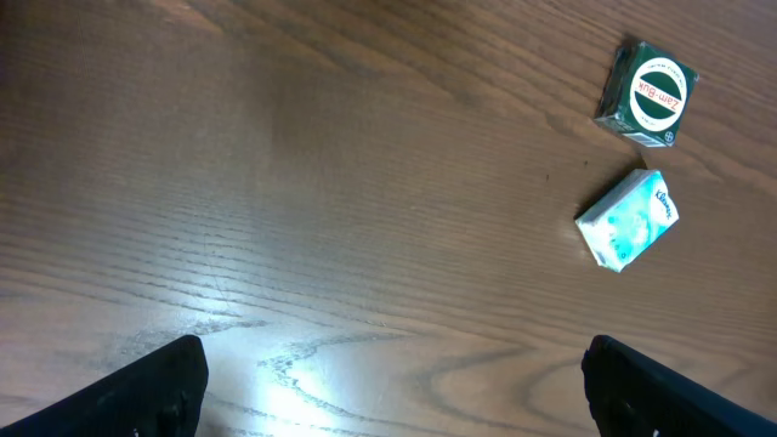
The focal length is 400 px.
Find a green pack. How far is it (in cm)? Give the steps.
Position in the image: (644, 105)
Edge pixels: (610, 80), (684, 109)
Size in pixels = √((684 − 610)² + (109 − 80)²) = 79 px
Real size ≈ 6.6 cm
Depth = focal length × real size / size in pixels = 400 × 6.6 / 79 = 33.4 cm
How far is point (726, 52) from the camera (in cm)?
35.4
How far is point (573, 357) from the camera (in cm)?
35.6
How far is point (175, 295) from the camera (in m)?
0.259
